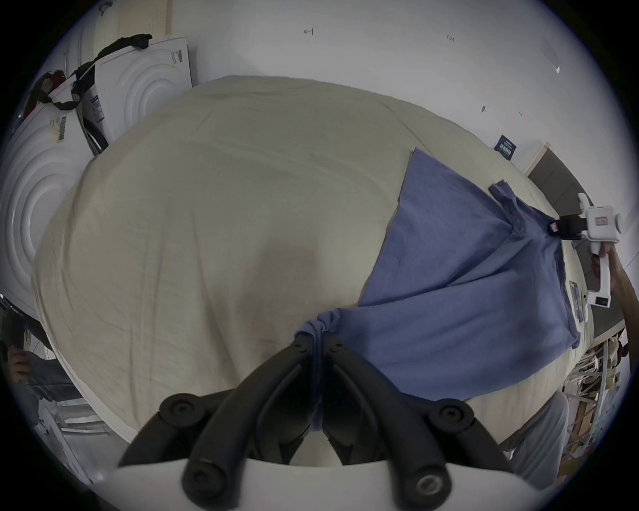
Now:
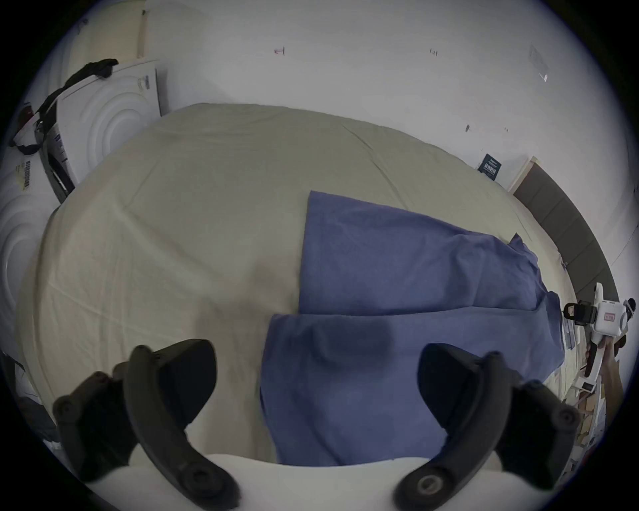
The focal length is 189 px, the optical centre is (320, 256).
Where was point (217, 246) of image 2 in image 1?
[293, 149]
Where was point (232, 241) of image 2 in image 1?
[304, 147]
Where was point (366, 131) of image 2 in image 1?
[390, 102]
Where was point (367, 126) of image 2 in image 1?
[390, 99]
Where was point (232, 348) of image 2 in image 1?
[314, 201]
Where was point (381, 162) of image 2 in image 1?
[406, 123]
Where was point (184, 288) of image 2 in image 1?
[269, 169]
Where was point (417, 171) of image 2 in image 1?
[435, 133]
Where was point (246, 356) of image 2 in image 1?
[326, 206]
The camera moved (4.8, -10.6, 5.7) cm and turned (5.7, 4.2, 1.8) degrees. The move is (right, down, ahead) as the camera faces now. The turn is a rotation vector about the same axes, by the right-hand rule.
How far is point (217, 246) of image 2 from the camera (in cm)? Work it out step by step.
Same point in image 1: (293, 149)
Lens distortion: too large to triangulate
Estimated depth ≈ 17.2 cm
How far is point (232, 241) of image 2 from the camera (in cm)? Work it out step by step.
Same point in image 1: (304, 147)
Lens distortion: too large to triangulate
Estimated depth ≈ 17.9 cm
